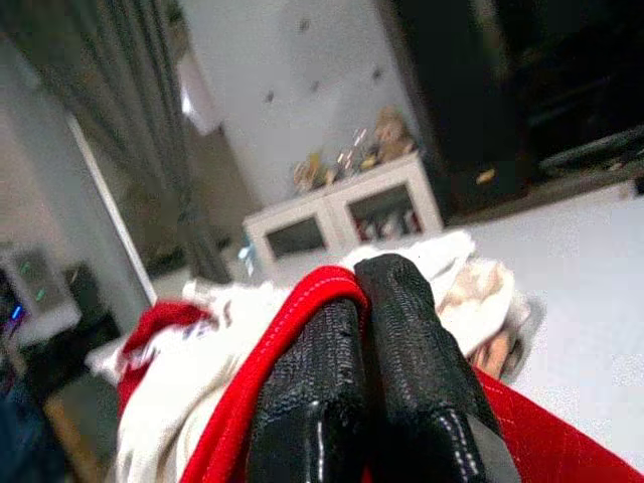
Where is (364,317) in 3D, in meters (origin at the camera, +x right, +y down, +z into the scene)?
(0.008, 0.015, 0.077)

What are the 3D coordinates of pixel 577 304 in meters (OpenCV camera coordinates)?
(0.271, 0.070, 0.429)

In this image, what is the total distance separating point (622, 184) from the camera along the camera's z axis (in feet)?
3.604

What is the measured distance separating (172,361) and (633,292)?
0.587m

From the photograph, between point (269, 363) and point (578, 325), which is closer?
point (269, 363)

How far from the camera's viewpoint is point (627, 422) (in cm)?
26.8

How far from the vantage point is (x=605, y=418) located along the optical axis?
0.909 feet

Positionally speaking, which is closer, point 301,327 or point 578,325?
point 301,327

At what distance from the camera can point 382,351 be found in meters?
0.066

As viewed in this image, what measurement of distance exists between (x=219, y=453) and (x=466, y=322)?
36.1 centimetres

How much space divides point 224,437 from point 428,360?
0.112ft

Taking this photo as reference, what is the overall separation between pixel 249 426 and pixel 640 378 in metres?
0.348

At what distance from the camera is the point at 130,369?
27.56 inches

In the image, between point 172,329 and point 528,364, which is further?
point 172,329

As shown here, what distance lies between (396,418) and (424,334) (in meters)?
0.014

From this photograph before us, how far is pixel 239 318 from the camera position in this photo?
712 mm

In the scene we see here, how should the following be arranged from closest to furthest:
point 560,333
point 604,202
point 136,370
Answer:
point 560,333
point 136,370
point 604,202

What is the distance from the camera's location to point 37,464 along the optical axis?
37.88 inches

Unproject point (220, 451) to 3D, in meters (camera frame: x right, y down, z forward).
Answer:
(-0.016, 0.033, 0.063)

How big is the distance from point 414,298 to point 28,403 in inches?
49.49

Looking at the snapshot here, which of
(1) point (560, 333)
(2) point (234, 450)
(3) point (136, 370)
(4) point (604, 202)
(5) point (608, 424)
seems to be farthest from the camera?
(4) point (604, 202)

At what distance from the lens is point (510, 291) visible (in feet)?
1.358

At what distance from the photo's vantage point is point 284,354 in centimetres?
6.5
